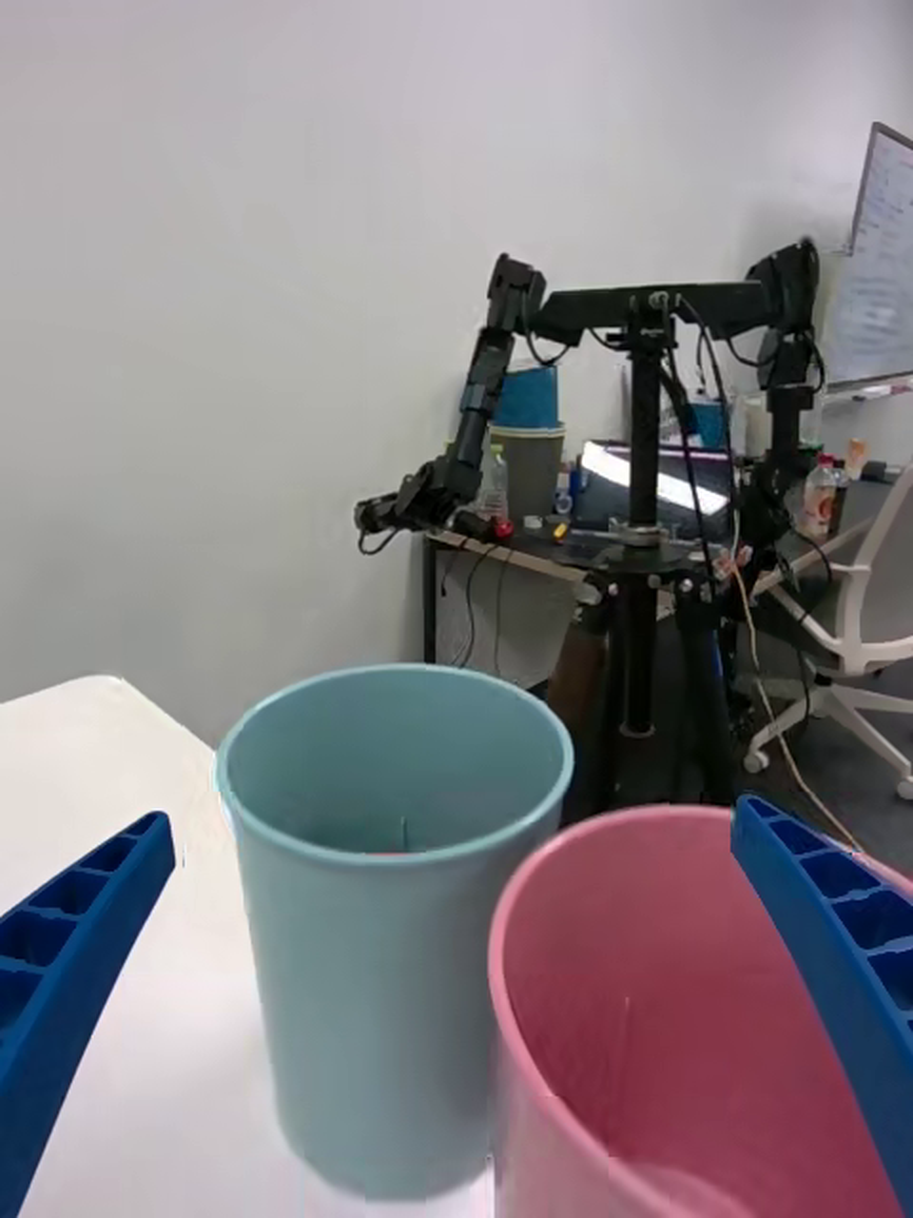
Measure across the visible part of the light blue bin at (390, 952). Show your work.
True size ≈ 26.3 cm
Opposite edges: (308, 1162), (416, 665)
Apparent size = √((416 - 308)² + (1162 - 665)²) = 509 px
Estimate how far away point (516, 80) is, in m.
1.735
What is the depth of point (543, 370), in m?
1.808
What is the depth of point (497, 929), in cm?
24.7
